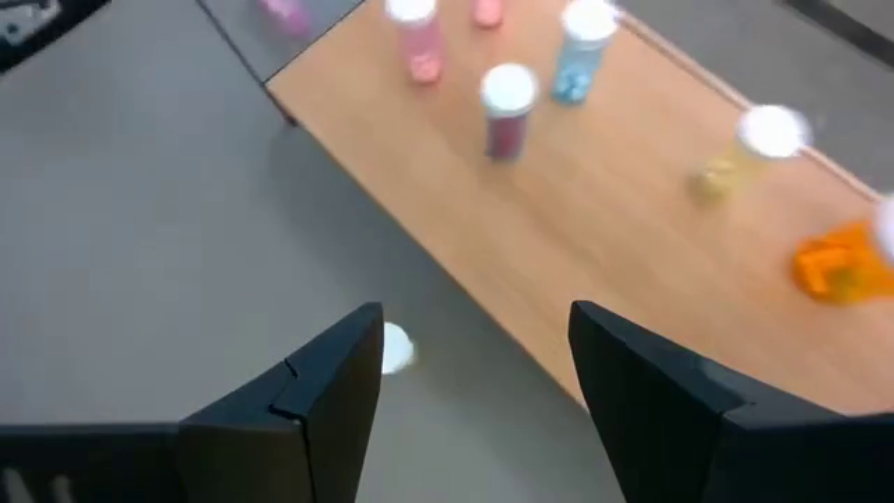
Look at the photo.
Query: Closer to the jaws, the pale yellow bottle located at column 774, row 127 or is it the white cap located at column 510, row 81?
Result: The white cap.
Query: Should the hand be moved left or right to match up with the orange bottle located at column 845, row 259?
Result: Right.
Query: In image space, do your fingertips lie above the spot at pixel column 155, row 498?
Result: Yes.
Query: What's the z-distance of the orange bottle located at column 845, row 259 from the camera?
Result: Approximately 21.7 cm.
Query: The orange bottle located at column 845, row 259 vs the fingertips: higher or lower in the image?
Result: Higher.
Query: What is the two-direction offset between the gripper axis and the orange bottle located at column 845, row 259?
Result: Right 18.5 cm and down 2.5 cm.
